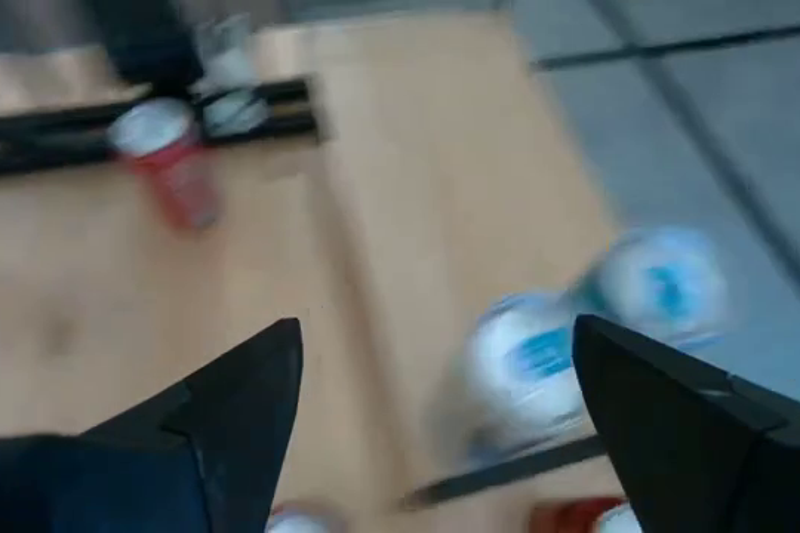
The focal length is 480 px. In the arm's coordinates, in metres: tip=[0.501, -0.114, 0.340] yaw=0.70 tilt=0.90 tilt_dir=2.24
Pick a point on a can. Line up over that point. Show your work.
Can: at (153, 133)
Going straight down, the gripper lands at: (383, 498)
Offset right in the image ≈ -0.205 m
Offset up in the image ≈ 0.266 m
Image right, in the arm's axes = (cos(yaw), sin(yaw)) = (cos(0.70), sin(0.70)) = (0.765, 0.644)
Image up, in the arm's axes = (-sin(yaw), cos(yaw)) = (-0.644, 0.765)
Move = offset right × image right + offset up × image up = -0.205 × (0.765, 0.644) + 0.266 × (-0.644, 0.765) = (-0.328, 0.071) m
Target = tip + move = (0.501, -0.114) + (-0.328, 0.071) = (0.173, -0.043) m
Distance to move = √((-0.328)² + 0.071²) = 0.336 m
Already lined up (within 0.02 m)? 0.336 ≥ 0.02, so no
